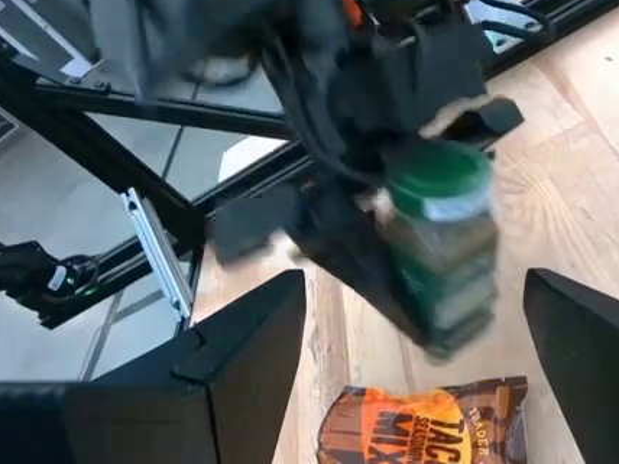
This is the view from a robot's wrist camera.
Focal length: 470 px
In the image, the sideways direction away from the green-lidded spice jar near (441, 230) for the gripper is left.
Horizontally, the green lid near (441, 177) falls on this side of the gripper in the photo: right
